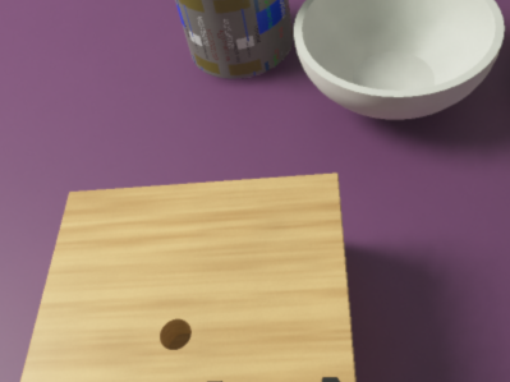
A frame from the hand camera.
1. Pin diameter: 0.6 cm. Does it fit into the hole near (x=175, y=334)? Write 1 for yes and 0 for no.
1
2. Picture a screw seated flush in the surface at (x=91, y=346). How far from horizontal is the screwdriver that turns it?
90°
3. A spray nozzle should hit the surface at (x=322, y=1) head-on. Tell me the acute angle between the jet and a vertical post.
81°
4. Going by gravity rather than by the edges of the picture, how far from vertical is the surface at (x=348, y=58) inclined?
53°
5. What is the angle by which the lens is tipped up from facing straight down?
36°
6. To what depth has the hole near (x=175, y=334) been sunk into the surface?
1.4 cm
